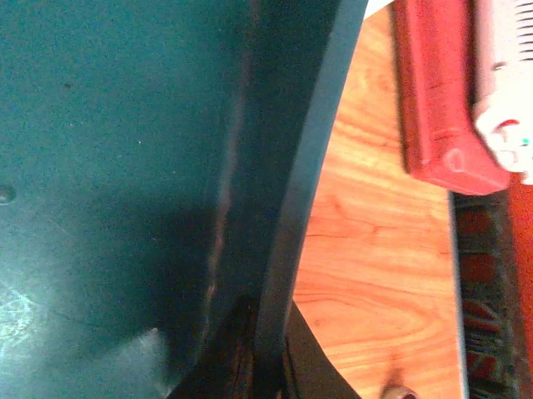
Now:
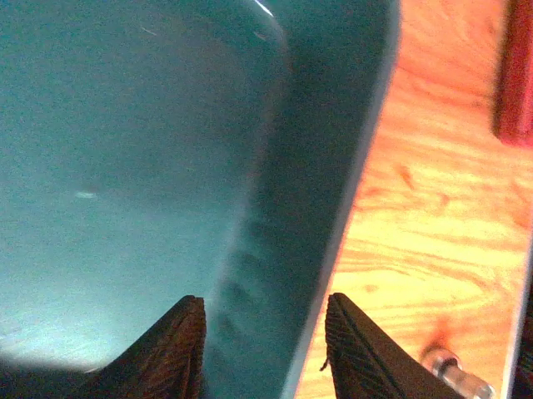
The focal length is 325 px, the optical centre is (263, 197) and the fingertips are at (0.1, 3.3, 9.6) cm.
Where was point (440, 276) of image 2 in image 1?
[384, 306]
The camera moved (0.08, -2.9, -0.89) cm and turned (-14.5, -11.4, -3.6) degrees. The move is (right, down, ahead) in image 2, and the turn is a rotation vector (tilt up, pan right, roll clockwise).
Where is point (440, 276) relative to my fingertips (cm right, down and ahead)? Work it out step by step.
Match in image 1: (384, 306)
Lens distortion: small
Corrected for the turn = (384, 306) rotated by (14.5, 11.4, 3.6) degrees = (450, 235)
Parallax in y = 235 - 276 = -41 px
Pixels from centre = 235 - 197 = 38 px
Depth = (focal length × move down - pixels from centre × move ahead) / parallax = (325 × (-2.9) - 38 × (-0.89)) / (-41) = (-942.5 - (-33.82)) / (-41) = -908.68 / (-41) = 22.2 cm
Right of the camera ≈ 12.3 cm
Down from the camera ≈ 5.4 cm
From the fingertips = (right, down, depth) - fingertips = (12.3, 5.4, 22.2) - (0.1, 3.3, 9.6) = (12.2, 2.1, 12.6) cm
If I closed now, would that point be between the fingertips? no
